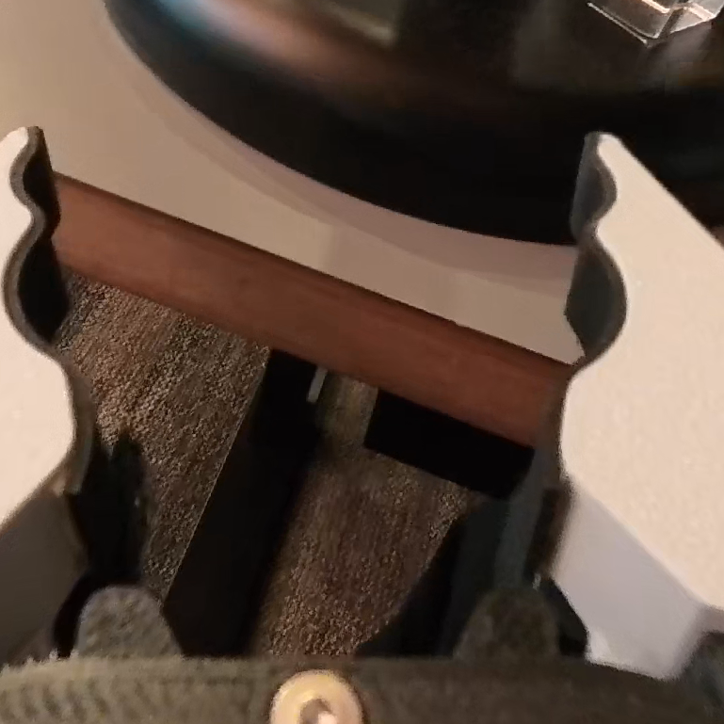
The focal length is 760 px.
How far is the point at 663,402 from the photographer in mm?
82

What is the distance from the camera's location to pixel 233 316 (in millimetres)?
183

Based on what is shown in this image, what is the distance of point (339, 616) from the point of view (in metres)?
0.848

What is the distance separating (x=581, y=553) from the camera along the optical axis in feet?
0.253

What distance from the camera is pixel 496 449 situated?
27.9 centimetres

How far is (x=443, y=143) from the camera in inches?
6.84

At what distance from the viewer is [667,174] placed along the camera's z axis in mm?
191

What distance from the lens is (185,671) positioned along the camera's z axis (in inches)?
2.29
